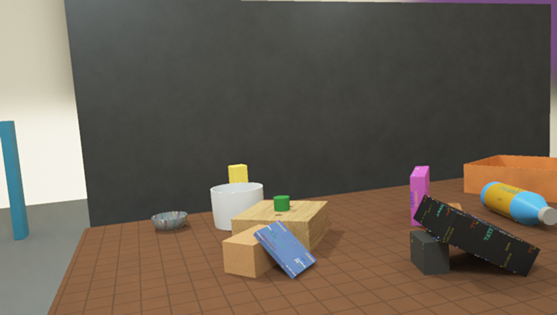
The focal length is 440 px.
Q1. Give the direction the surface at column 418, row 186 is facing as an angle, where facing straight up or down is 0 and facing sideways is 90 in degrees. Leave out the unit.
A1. 90

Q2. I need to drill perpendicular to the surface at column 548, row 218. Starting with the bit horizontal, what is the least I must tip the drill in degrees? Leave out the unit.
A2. 0

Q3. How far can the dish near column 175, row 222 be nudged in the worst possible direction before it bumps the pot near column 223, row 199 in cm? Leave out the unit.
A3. 5.8

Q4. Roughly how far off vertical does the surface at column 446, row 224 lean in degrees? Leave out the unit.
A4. 27

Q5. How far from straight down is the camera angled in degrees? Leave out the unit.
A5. 83

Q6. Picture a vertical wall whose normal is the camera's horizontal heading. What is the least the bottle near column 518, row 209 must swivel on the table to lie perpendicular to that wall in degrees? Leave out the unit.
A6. 3

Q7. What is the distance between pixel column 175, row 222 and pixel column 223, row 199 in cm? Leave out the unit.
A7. 11.8

